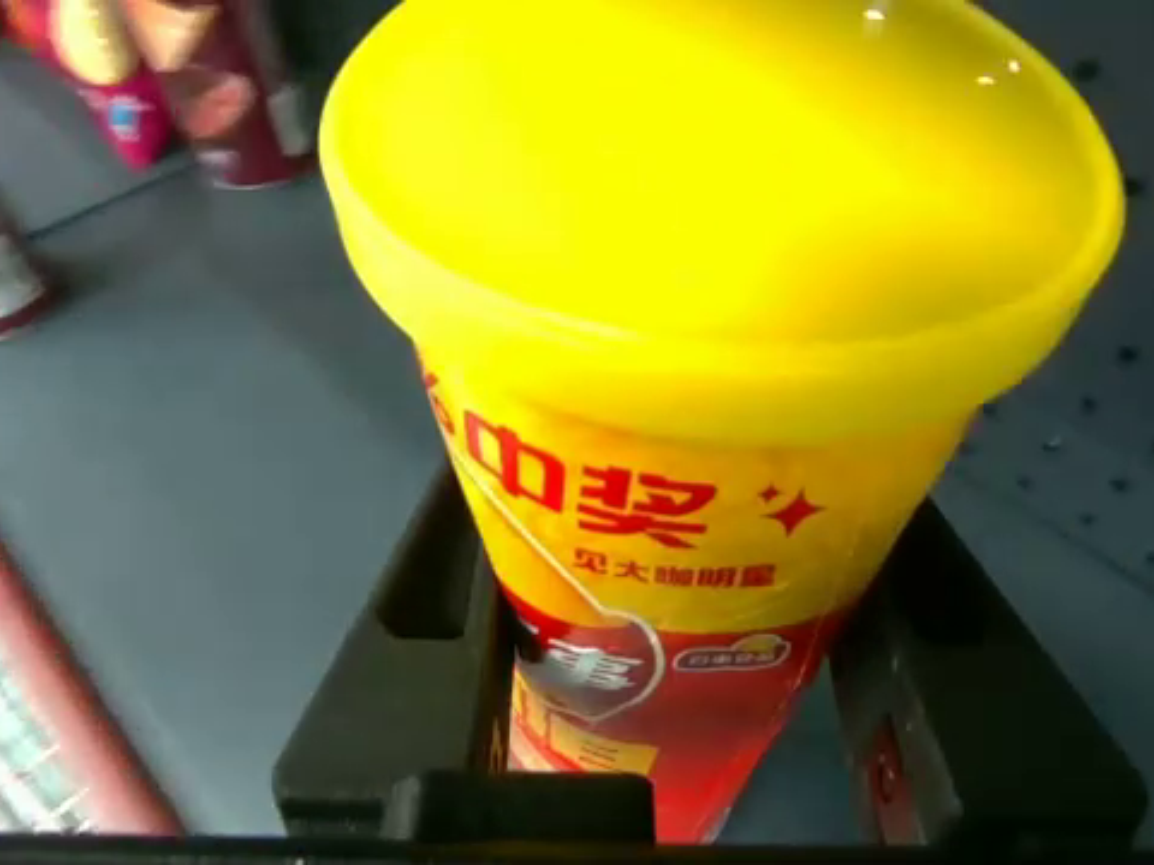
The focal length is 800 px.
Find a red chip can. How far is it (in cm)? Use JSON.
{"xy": [183, 51], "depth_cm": 38.3}
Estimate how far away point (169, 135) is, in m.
0.465
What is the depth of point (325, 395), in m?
0.357
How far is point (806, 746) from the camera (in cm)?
26.5
